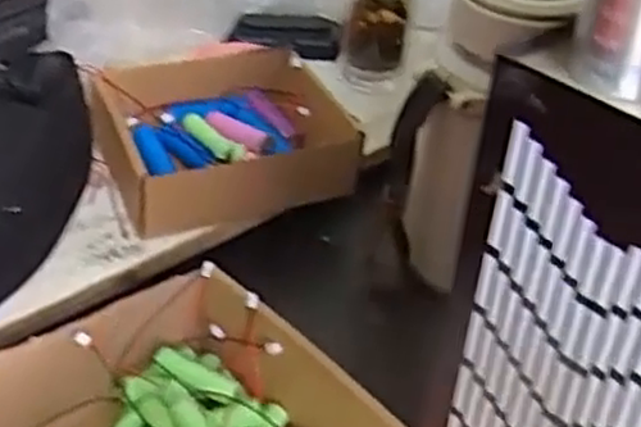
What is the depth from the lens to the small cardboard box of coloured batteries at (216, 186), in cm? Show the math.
Edges: (103, 163), (353, 118)
Real size across the view: about 18.1 cm
Size in pixels = sqrt((353 - 103)^2 + (163 - 118)^2) = 254 px
Focal length: about 890 px
Depth = focal length * real size / size in pixels = 890 * 18.1 / 254 = 63.4 cm
